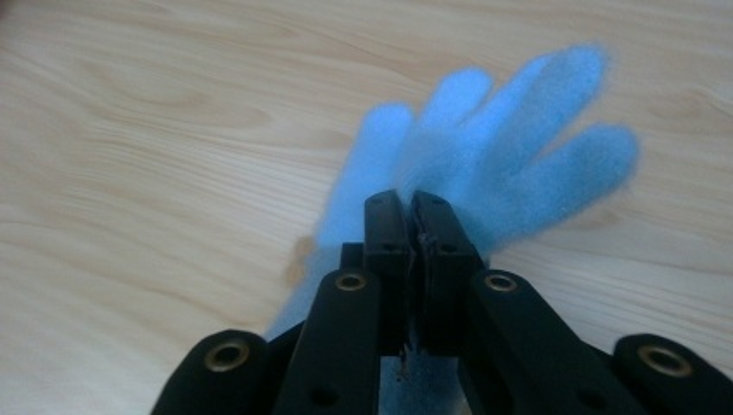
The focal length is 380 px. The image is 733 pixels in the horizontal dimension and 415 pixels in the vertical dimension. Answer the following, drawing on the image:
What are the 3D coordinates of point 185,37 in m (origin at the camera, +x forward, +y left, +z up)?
(0.239, 0.115, 0.109)

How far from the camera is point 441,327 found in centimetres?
7.8

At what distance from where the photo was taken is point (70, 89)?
9.00 inches

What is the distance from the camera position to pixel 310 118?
0.195 meters

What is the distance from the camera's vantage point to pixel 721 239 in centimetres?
14.2

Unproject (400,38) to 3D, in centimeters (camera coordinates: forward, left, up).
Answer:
(21.4, -2.0, 9.6)

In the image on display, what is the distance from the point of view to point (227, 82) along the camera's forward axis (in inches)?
8.45

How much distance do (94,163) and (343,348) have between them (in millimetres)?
205

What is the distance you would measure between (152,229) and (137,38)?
0.483 feet

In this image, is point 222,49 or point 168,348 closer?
point 168,348

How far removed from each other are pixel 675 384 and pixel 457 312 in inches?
1.39

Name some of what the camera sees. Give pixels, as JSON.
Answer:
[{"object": "fuzzy light-blue fabric glove", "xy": [484, 147]}]

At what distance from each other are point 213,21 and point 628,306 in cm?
27.2

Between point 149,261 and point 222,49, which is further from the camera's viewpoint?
point 222,49

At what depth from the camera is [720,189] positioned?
0.496 ft

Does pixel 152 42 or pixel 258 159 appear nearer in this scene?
pixel 258 159

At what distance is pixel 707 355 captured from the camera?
0.126 m

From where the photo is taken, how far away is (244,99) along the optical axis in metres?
0.207
